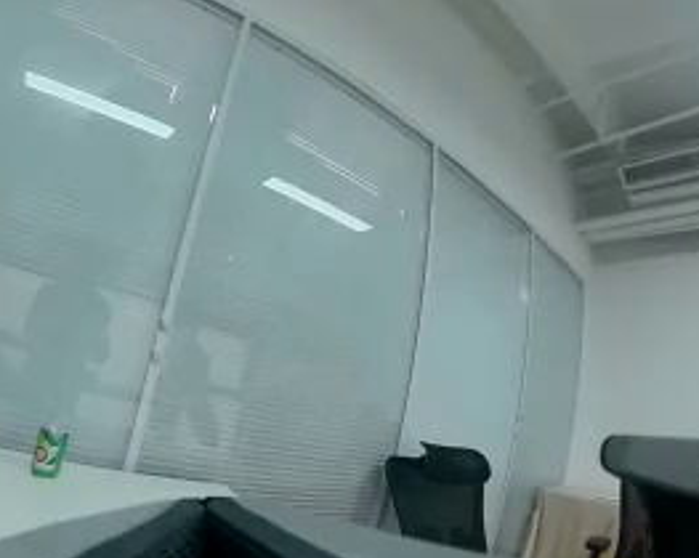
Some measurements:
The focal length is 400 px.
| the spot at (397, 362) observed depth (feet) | 5.6 |
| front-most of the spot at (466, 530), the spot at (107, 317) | spot at (107, 317) |
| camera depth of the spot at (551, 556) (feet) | 7.8 |
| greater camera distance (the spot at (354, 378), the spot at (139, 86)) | spot at (354, 378) |
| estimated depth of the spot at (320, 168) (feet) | 5.0 |
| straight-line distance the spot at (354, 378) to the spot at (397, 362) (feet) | 0.8 |
